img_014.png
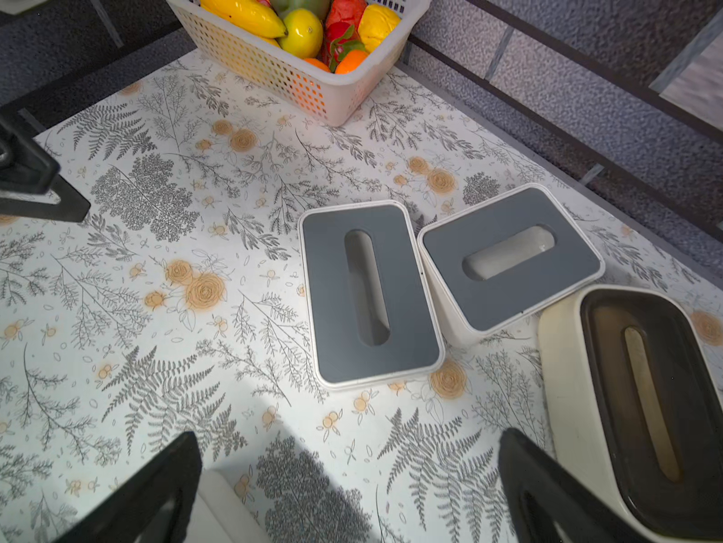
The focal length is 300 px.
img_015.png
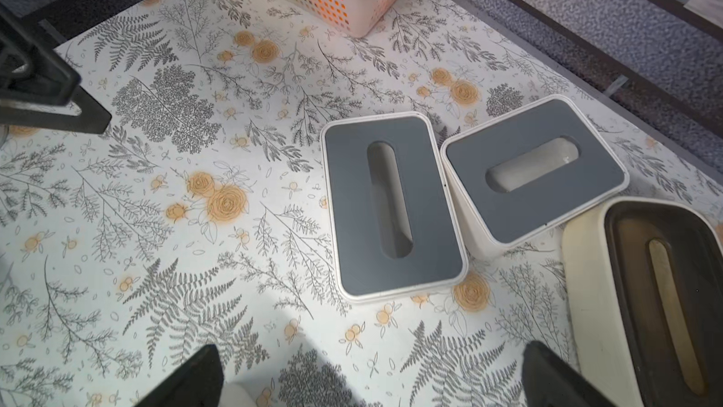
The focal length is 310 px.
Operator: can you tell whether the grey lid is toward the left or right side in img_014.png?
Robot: Right.
